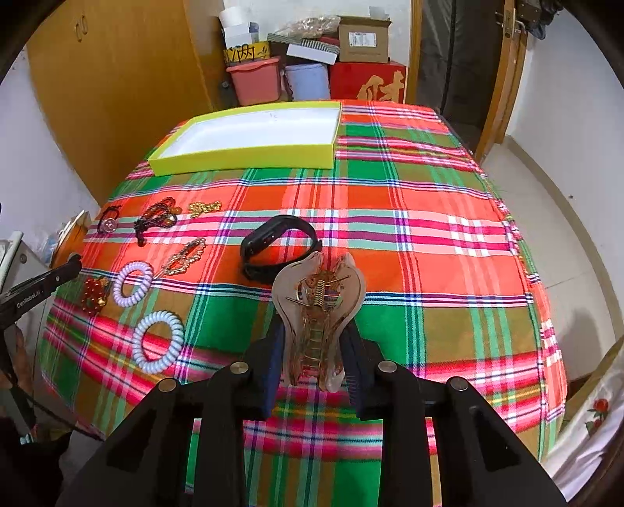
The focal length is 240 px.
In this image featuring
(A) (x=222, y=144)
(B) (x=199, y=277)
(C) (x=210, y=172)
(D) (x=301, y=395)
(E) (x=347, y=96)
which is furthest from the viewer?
(E) (x=347, y=96)

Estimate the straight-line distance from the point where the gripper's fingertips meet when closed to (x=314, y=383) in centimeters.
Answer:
4.3

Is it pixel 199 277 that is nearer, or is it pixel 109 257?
pixel 199 277

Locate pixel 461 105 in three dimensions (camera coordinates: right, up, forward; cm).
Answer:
(118.0, 121.8, 128.5)

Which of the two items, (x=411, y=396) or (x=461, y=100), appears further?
(x=461, y=100)

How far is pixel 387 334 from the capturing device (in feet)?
0.505

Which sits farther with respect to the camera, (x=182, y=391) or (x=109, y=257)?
(x=109, y=257)

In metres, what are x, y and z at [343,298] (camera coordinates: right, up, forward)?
(0.016, -0.018, 0.117)

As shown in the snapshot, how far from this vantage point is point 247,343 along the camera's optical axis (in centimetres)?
15.9

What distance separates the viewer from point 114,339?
162mm

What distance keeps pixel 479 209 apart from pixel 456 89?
5.913 feet

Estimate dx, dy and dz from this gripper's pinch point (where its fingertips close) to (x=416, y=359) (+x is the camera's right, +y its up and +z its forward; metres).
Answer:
(0.071, -0.029, 0.012)

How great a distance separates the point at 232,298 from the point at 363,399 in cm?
13.7

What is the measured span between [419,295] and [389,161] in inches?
7.05

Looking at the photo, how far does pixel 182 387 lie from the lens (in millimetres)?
70

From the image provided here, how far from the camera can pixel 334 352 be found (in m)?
0.116

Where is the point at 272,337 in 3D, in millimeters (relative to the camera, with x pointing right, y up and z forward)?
(-16, -32, 97)

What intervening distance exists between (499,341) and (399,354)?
9.0 centimetres

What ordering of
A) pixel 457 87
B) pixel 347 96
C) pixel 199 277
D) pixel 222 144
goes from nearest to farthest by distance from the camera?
1. pixel 199 277
2. pixel 222 144
3. pixel 347 96
4. pixel 457 87

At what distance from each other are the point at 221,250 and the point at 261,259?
42 mm

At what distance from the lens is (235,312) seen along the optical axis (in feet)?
0.567

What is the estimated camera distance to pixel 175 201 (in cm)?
25.9

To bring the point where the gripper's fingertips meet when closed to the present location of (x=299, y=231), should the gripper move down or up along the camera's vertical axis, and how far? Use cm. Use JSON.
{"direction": "up", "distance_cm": 6.3}

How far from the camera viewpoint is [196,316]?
0.173 metres

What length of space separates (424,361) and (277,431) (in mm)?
106

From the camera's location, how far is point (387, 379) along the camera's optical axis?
2.79 inches

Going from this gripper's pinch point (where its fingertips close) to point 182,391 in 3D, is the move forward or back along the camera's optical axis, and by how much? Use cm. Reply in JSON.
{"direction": "back", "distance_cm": 6.2}
